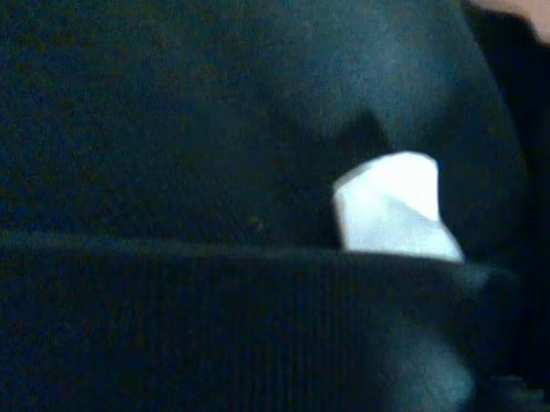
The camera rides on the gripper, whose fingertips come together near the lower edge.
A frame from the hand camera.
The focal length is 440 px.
the black fabric seen at (104,359) vert. offset from the tool axis, wrist cam: up by 3.1 cm
sideways alignment to the black fabric seen at (104,359): left by 2.9 cm
depth reading for the black fabric seen at (104,359): 6.1 cm
